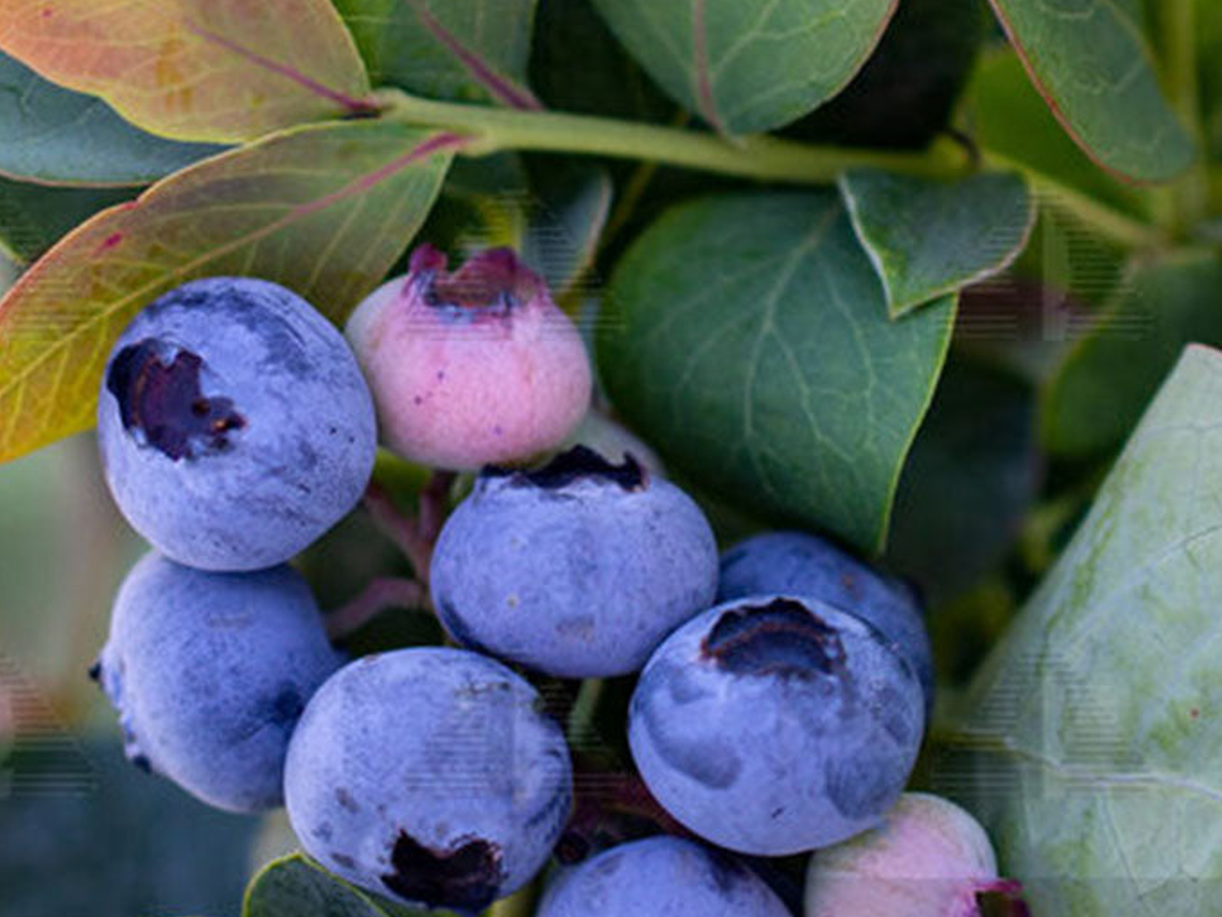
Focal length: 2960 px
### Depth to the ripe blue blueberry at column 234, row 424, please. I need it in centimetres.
15.3 centimeters

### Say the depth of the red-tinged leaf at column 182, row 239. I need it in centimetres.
16.0 centimeters

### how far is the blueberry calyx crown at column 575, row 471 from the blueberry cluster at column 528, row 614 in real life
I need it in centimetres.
0.9 centimeters

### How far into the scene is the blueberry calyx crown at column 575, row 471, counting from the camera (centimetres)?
15.7 centimeters

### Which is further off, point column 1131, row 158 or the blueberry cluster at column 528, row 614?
point column 1131, row 158

